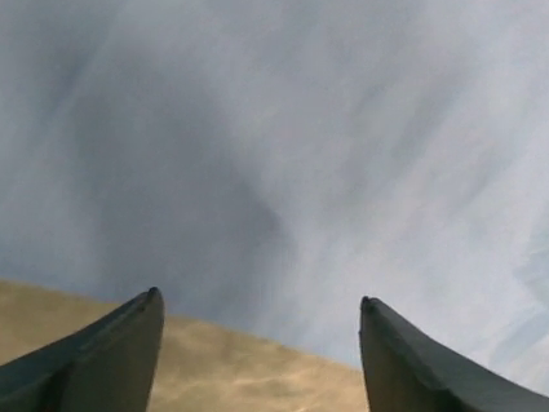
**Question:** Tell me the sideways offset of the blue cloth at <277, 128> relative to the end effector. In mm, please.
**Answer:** My estimate is 4 millimetres right.

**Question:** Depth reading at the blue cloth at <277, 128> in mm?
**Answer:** It's roughly 180 millimetres from the lens.

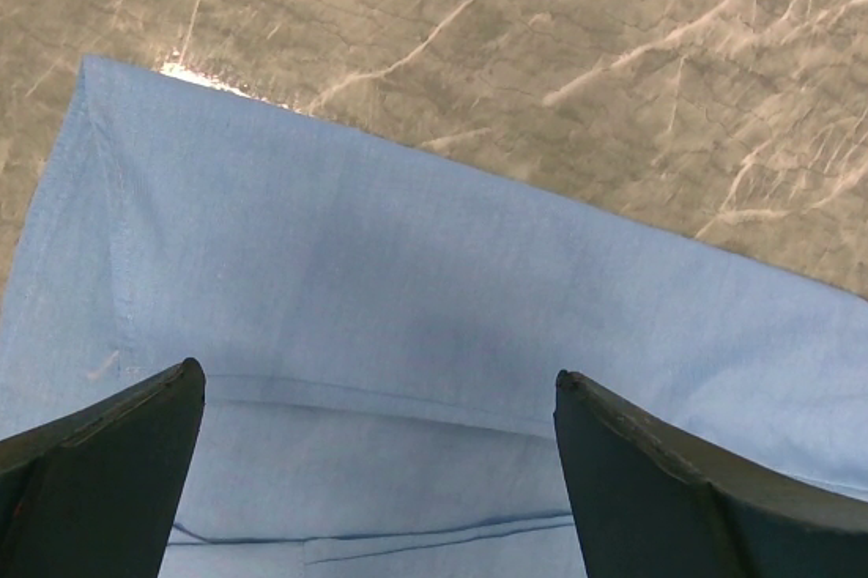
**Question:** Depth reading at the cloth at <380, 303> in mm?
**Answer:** It's roughly 219 millimetres from the lens.

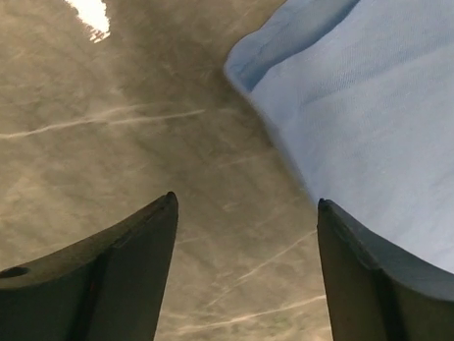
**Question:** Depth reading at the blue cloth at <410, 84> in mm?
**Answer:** It's roughly 160 millimetres from the lens.

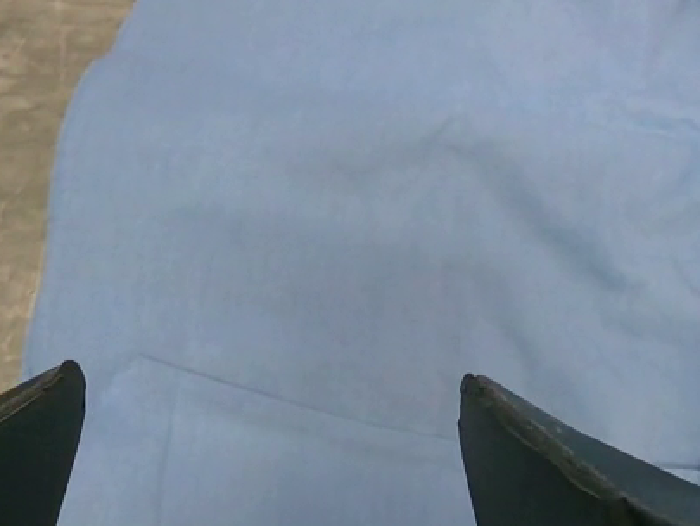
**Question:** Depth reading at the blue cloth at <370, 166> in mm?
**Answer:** It's roughly 337 millimetres from the lens.

